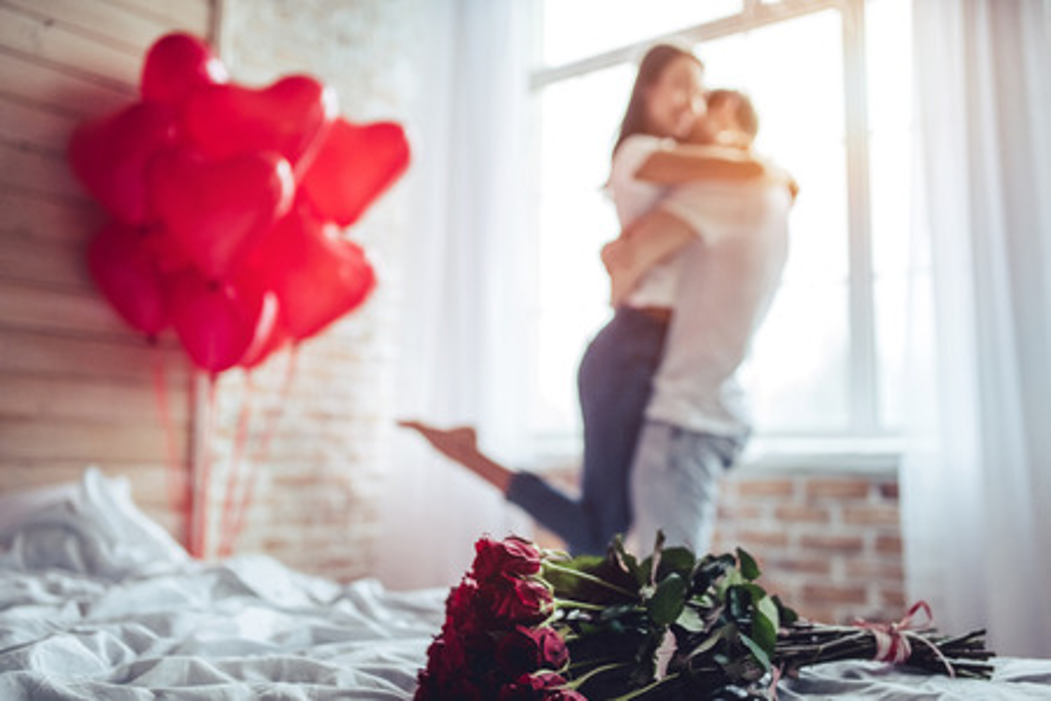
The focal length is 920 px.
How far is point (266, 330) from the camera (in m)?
2.28
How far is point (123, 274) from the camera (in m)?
2.26
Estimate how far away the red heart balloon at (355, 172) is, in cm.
236.1
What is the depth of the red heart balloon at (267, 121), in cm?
213.9
